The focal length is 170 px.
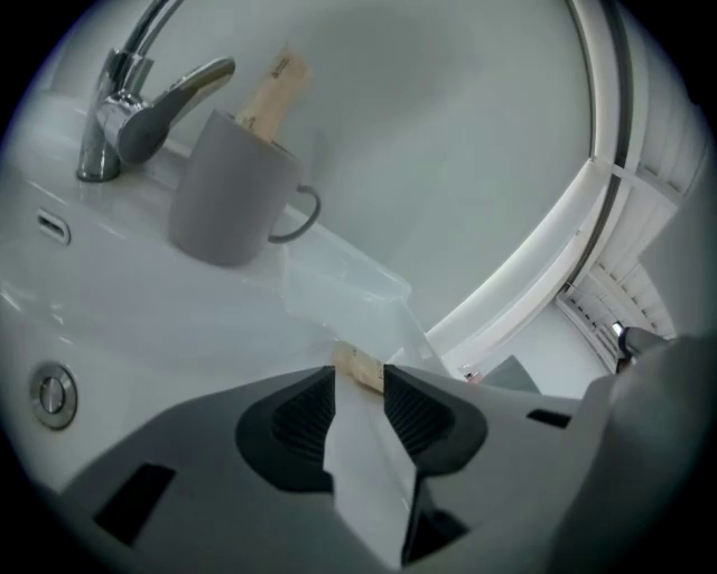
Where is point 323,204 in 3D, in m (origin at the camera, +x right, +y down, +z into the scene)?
(-0.073, -0.169, 0.322)

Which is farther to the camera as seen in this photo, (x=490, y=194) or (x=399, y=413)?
(x=490, y=194)

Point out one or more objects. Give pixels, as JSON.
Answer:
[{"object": "faucet", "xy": [134, 96]}, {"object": "grey cup", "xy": [230, 184]}]

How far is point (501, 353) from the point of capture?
2611 millimetres

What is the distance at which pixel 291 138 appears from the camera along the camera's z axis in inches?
8.63

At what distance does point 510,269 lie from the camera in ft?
2.62

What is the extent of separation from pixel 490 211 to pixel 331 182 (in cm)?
57.1

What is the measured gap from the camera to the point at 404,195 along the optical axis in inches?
14.40

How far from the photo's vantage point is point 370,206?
359 mm

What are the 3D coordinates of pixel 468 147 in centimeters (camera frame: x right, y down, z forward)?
(28.0, -35.8, 31.3)

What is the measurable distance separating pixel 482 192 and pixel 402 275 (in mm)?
382

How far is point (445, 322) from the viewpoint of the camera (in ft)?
3.26

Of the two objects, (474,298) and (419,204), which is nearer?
(419,204)

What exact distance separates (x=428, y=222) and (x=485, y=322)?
2.514 ft

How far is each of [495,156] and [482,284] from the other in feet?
2.41

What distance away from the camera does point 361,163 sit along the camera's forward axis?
28.7cm

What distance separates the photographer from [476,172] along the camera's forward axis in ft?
1.21

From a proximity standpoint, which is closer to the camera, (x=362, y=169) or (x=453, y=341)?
(x=362, y=169)
